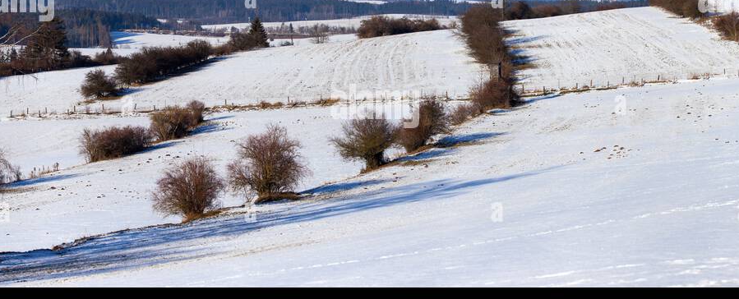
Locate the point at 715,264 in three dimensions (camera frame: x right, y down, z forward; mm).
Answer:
(4340, 1448, 9925)

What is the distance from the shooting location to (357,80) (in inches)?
2419

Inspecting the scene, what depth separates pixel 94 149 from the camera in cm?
3790

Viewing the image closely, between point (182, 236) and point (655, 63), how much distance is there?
1907 inches

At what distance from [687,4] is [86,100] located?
188 ft

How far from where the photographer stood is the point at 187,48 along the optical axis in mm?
74936

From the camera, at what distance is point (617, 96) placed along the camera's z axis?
4401 centimetres

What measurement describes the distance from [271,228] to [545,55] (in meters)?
50.6

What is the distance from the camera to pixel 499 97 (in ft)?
146

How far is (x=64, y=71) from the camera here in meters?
72.2

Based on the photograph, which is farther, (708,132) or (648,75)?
(648,75)

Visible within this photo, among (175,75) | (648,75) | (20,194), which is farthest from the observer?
(175,75)

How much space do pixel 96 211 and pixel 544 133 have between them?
1979 cm

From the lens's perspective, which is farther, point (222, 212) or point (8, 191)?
point (8, 191)

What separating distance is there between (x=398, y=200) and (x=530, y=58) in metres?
44.9

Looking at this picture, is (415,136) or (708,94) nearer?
(415,136)

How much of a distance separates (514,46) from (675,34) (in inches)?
568

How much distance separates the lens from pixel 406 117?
36.4 meters

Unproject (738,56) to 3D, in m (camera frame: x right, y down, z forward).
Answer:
(27.75, -7.01, 59.39)

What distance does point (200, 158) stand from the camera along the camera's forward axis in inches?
1270

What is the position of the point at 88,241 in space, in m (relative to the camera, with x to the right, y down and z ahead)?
(-7.08, 2.31, 20.03)
